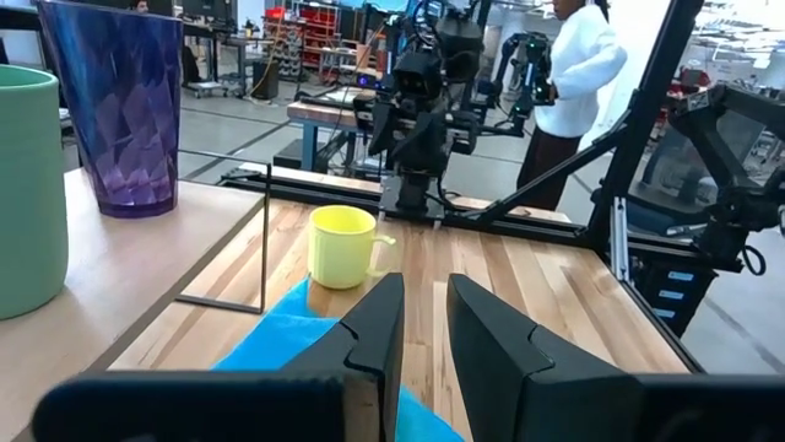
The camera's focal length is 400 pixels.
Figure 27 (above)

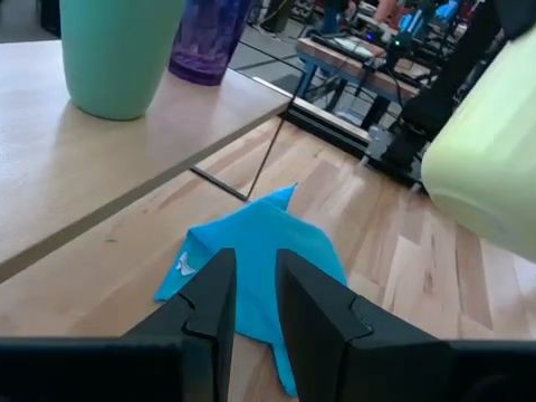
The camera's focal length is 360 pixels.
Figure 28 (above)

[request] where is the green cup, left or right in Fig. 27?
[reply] Left.
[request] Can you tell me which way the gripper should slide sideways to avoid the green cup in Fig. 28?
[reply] Right.
